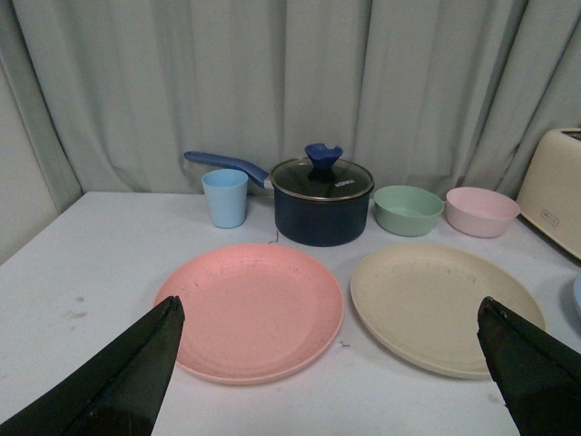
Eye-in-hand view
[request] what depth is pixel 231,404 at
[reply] ~350 mm
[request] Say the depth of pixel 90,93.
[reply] ~603 mm
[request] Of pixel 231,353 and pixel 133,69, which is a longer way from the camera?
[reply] pixel 133,69
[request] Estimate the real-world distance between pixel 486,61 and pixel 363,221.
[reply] ~315 mm
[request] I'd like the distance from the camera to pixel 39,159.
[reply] ~608 mm
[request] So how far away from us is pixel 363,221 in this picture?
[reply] ~600 mm
